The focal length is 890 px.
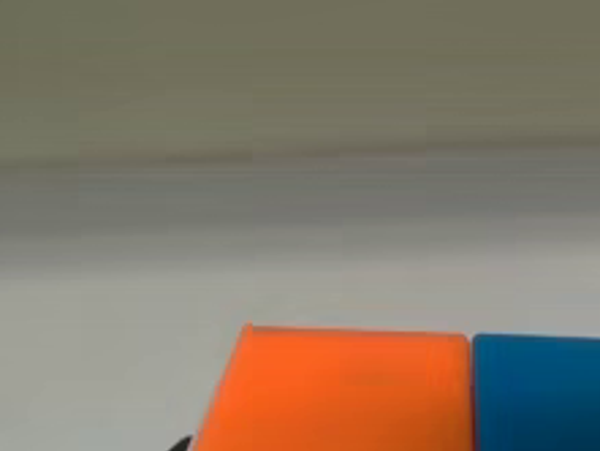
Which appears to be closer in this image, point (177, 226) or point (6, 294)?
point (6, 294)

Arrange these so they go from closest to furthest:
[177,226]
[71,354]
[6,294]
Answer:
[71,354], [6,294], [177,226]

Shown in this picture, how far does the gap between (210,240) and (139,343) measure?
50 millimetres

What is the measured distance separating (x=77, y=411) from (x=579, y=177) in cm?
19.1

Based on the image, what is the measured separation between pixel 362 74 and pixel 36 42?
113mm

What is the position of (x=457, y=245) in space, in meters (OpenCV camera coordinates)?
(0.054, 0.007, 0.299)

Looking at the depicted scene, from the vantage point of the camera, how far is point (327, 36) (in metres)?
0.315

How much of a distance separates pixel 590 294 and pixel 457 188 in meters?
0.070

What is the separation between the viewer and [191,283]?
29.6 centimetres

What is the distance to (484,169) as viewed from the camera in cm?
33.2

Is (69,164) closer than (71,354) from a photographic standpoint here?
No

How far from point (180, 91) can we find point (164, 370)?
0.111 meters

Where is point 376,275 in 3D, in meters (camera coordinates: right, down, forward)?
(0.026, 0.016, 0.290)

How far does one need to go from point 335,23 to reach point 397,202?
0.222ft

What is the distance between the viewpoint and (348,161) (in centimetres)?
34.3

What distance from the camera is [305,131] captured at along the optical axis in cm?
34.0

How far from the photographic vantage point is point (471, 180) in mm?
328

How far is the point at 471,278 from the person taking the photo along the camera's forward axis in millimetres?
286

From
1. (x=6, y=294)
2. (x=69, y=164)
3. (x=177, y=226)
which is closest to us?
(x=6, y=294)

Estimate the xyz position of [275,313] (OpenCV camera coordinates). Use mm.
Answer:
(-6, 27, 281)

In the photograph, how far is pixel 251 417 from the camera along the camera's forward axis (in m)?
0.084

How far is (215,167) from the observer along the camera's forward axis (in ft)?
1.135

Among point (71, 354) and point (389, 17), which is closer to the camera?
point (71, 354)
